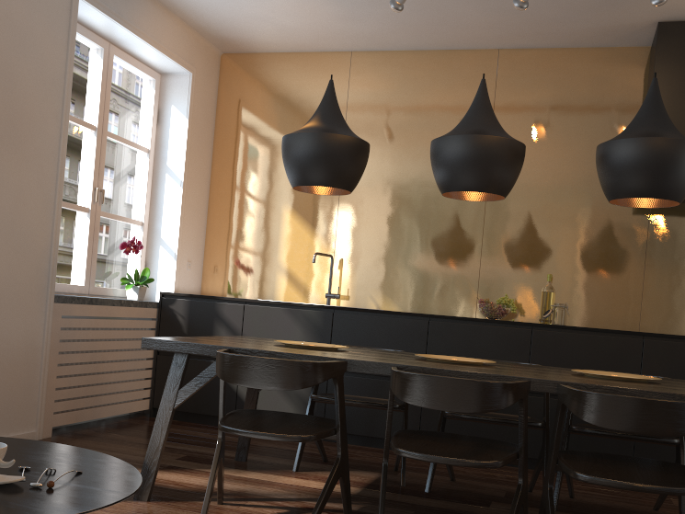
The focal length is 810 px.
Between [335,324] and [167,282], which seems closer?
[335,324]

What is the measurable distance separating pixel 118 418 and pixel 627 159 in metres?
3.70

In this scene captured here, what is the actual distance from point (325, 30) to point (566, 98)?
5.66 ft

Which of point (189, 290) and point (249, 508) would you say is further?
point (189, 290)

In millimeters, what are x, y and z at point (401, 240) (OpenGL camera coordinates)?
(425, 116, -5941)

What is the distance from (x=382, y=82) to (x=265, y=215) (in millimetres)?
1315

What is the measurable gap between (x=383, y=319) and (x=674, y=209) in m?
2.06

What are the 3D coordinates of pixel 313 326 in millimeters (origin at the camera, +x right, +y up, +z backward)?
(-194, -461, -5329)

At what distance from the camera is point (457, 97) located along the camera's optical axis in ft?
19.4

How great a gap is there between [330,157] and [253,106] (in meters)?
2.87

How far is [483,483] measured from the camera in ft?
14.3

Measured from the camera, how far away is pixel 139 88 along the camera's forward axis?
53724 mm

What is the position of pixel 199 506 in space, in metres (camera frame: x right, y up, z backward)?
(-0.60, -1.04, -3.30)

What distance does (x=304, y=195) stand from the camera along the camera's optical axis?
243 inches

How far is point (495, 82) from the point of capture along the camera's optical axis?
5862 millimetres

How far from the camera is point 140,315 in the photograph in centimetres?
543

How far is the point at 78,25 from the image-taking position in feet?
16.5

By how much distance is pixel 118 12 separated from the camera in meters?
5.02

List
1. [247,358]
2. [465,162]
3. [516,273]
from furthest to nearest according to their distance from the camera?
[516,273] → [465,162] → [247,358]

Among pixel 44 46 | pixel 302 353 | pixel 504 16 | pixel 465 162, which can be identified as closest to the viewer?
pixel 302 353

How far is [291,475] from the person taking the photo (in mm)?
4076

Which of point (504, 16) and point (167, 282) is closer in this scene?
point (504, 16)

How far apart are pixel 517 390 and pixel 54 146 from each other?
295 centimetres
